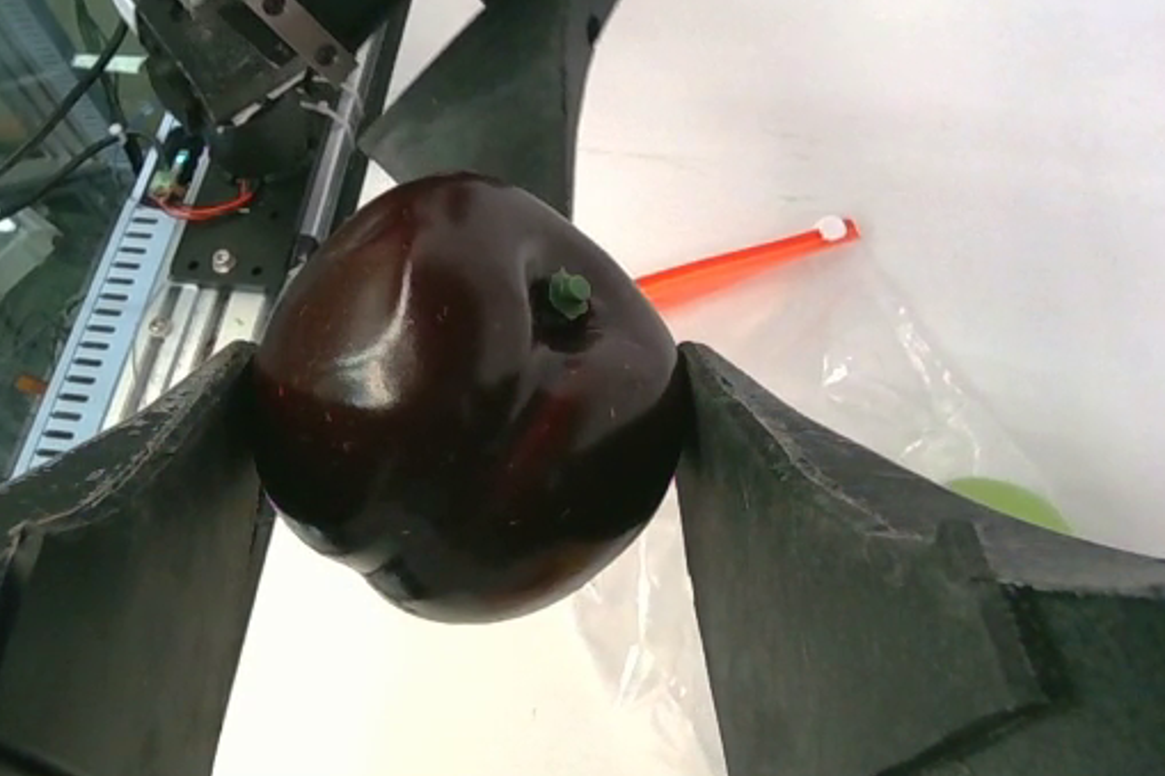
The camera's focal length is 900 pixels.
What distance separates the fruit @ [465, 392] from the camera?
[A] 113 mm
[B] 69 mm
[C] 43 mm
A
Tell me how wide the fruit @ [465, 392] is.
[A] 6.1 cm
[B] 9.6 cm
A
